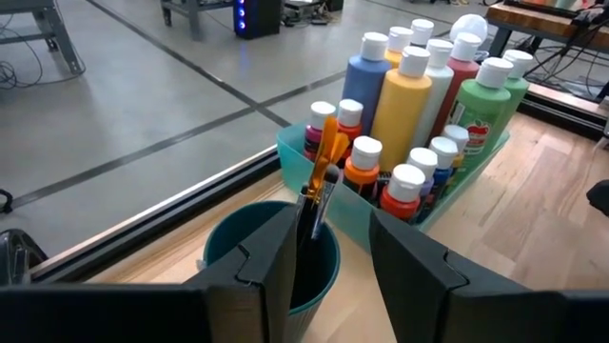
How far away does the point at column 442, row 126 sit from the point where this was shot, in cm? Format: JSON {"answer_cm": 39}
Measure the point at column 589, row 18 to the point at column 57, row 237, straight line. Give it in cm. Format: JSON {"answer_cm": 229}
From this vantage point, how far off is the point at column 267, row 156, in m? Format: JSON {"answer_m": 0.41}
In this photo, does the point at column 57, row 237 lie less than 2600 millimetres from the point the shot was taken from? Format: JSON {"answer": true}
